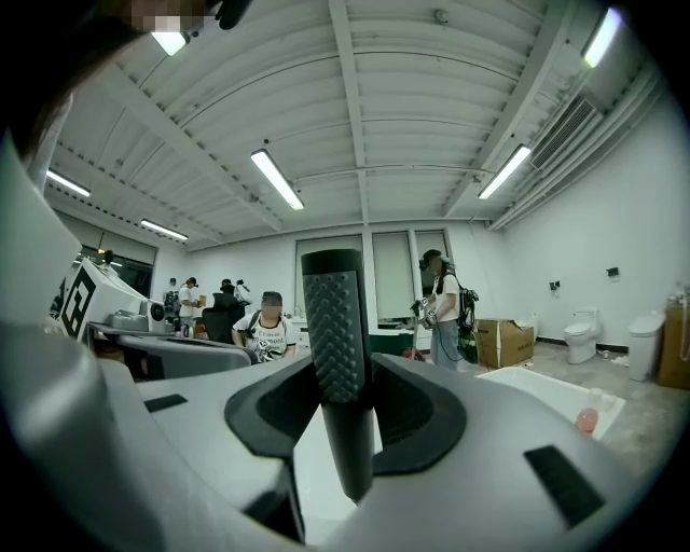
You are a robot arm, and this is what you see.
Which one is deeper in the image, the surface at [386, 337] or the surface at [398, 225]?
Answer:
The surface at [398, 225].
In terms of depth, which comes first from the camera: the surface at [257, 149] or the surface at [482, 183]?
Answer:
The surface at [257, 149].
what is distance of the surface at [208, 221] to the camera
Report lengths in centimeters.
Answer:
305 centimeters.
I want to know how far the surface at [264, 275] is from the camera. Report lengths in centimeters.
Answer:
367 centimeters.
